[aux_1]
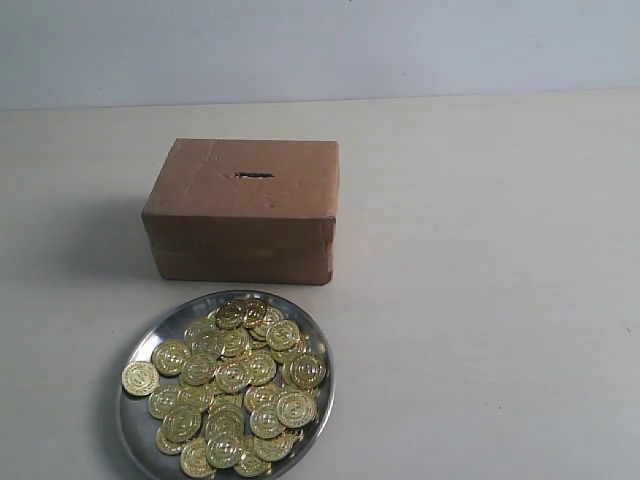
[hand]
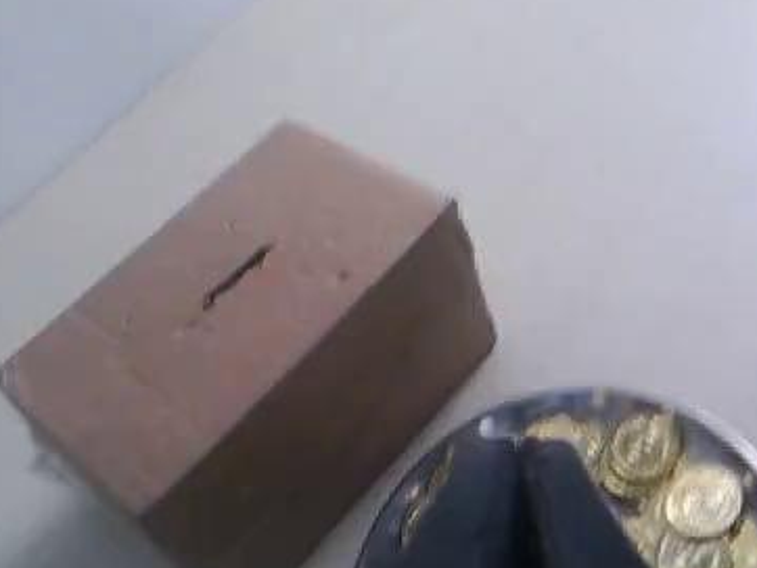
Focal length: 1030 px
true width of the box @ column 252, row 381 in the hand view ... 19.2 centimetres.
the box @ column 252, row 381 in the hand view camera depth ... 44.2 centimetres.
